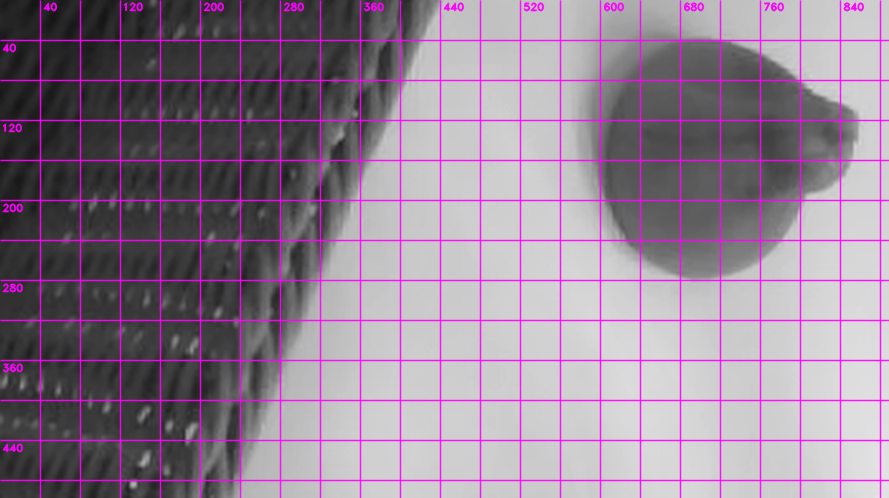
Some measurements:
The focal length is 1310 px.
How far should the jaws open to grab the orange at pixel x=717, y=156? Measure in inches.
2.9
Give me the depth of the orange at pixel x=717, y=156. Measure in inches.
17.4
